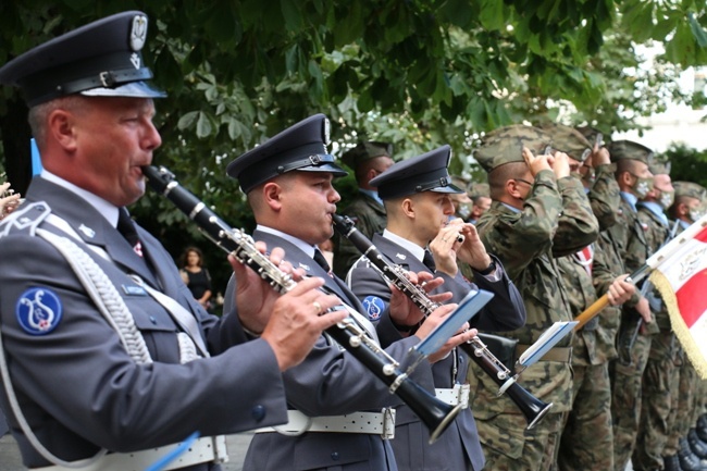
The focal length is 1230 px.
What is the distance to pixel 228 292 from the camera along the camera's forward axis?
4.48 m

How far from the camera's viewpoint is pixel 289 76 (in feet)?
31.9

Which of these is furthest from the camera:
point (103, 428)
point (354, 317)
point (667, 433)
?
point (667, 433)

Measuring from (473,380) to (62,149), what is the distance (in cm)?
449

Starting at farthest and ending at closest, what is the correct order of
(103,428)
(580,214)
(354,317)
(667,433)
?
(667,433) → (580,214) → (354,317) → (103,428)

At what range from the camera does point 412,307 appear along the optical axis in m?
5.02

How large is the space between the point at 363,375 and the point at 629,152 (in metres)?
7.08

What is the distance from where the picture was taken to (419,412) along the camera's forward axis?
361 centimetres

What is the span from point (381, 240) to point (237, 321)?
2406 millimetres

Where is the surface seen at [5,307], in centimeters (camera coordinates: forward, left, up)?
(289, 82, -17)

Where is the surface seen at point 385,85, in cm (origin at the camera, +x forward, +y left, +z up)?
(942, -25, 115)

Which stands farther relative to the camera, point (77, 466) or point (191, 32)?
point (191, 32)

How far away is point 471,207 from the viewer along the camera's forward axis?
12.7m

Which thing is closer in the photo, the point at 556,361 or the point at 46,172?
the point at 46,172

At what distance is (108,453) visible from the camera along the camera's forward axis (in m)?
3.05

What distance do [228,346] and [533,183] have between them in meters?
3.84

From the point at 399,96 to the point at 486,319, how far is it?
3.62 meters

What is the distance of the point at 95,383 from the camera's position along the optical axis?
2.82 metres

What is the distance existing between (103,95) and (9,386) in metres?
0.75

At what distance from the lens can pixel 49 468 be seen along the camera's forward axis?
305 cm

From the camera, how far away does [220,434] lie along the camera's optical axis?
120 inches

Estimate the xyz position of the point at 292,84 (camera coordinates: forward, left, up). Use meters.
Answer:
(11.06, 0.55, 1.36)

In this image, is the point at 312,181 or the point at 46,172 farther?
the point at 312,181
